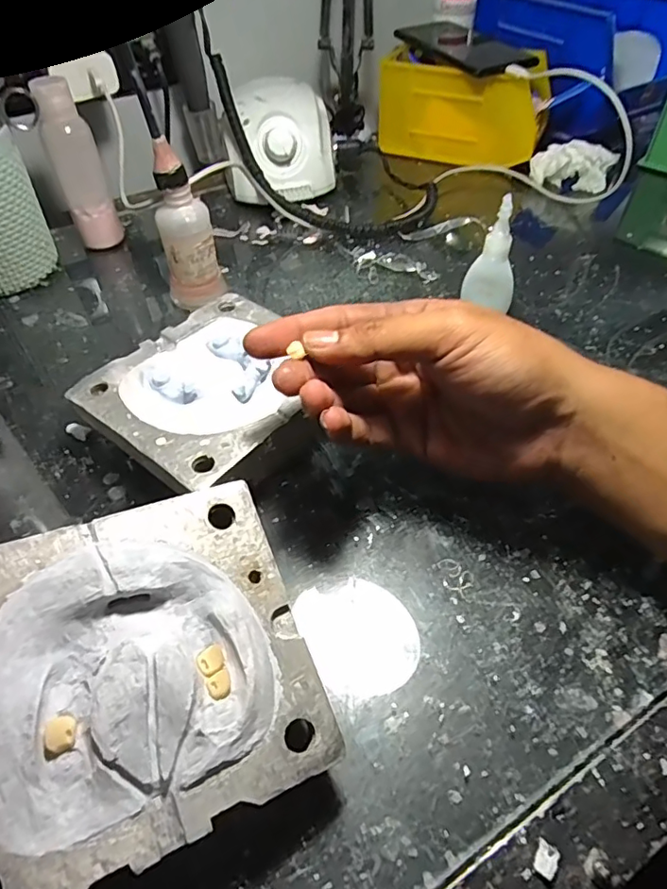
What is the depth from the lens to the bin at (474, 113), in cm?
57.9
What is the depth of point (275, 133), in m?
0.490
